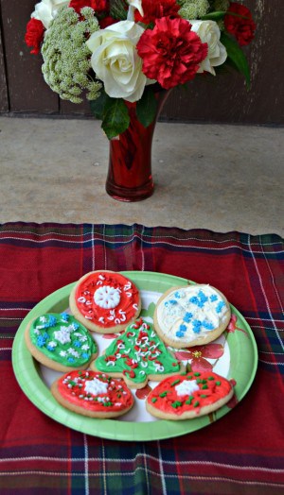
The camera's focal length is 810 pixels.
Would the red glass vase be farther from the viewpoint than the decorated sugar cookie at pixel (137, 356)? Reply YES or NO.
YES.
What's the distance to the cookie with white frosting at pixel (191, 315) from the camera position?
33.9in.
How far does the camera sit from the green paper plate?
29.8in.
Straight-line distance, the red glass vase at pixel (133, 158) to the decorated sugar cookie at pixel (137, 356)?
20.1in.
Say the depth of the spot at pixel (249, 156).
64.0in.
Find the real distance, not the image one, between the green paper plate at pixel (120, 426) and the cookie with white frosting at pixel (191, 315).
6.3in.
depth of the spot at pixel (196, 400)
30.2in.
